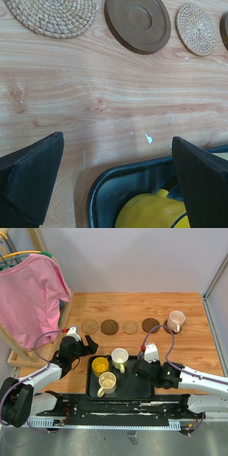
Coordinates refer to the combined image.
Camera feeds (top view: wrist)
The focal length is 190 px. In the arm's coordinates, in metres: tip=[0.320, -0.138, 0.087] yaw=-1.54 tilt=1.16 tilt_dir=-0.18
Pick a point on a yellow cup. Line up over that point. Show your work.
Yellow cup: pixel (153, 214)
Spot straight below the gripper: (89, 144)
Error right in the picture: about 0.050 m
Error up in the picture: about -0.066 m
Picture right, in the arm's axes = (cos(yaw), sin(yaw)) = (cos(-1.54), sin(-1.54)) = (0.031, -1.000)
Picture up, in the arm's axes = (-sin(yaw), cos(yaw)) = (1.000, 0.031)
Move = error right * picture right + error up * picture up = 0.050 * (0.031, -1.000) + (-0.066) * (1.000, 0.031) = (-0.064, -0.052) m
New position = tip + move = (0.320, -0.138) + (-0.064, -0.052) = (0.256, -0.190) m
Distance to move = sqrt((-0.064)^2 + (-0.052)^2) = 0.082 m
Lined up before moving (within 0.02 m)? 0.082 >= 0.02, so no
